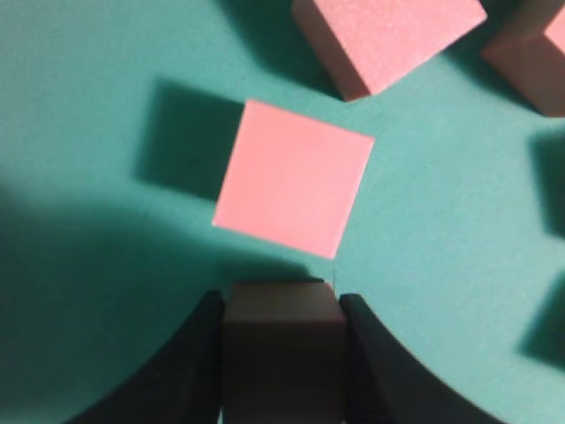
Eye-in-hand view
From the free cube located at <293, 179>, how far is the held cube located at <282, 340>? About 3.6 cm
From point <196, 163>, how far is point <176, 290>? About 3.9 cm
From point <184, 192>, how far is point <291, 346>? About 5.6 cm
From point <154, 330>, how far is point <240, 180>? About 6.5 cm
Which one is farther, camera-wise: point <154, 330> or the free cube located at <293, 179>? Point <154, 330>
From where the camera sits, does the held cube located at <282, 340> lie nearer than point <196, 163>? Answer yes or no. Yes
